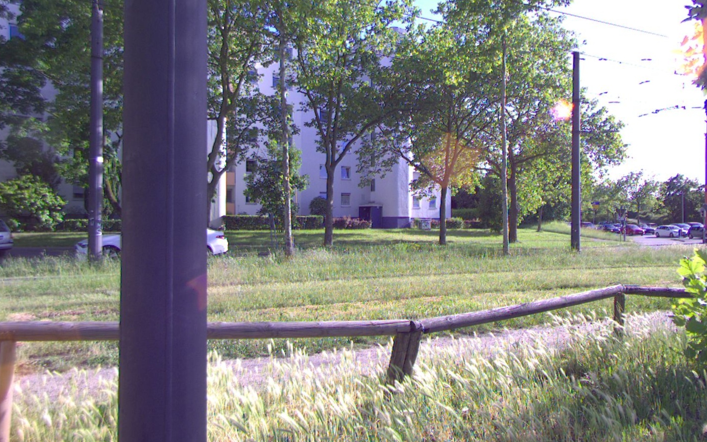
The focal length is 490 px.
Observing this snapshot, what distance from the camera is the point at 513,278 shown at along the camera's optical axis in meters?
10.9

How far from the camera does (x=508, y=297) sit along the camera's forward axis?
845 cm

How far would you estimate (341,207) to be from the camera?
5282 cm

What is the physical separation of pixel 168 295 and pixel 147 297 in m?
0.32

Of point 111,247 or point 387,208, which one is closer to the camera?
point 111,247

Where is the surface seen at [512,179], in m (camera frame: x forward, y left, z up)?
(36.00, -11.64, 2.93)

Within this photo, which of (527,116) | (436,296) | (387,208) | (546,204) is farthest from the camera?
(546,204)

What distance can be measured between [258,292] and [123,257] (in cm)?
619

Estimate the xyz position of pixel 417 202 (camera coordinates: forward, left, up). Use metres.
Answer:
(59.07, -7.69, 2.15)

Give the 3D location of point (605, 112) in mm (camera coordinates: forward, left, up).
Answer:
(31663, -16331, 6738)

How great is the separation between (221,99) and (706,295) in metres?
19.7

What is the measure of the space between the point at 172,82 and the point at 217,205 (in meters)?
40.5

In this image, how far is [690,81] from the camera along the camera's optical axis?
4.55 m

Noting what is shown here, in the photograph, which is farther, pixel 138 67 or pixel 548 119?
pixel 548 119

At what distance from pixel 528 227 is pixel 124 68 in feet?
186

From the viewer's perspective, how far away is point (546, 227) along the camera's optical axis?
55.1 m

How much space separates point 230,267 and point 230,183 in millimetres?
36291

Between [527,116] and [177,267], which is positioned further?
[527,116]

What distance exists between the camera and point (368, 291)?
9035mm

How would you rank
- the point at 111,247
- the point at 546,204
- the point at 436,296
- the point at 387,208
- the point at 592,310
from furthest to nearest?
the point at 546,204 → the point at 387,208 → the point at 436,296 → the point at 592,310 → the point at 111,247

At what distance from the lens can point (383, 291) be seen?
8922 millimetres

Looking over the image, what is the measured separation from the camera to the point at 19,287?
9.10 metres

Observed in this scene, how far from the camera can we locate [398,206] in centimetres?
5198
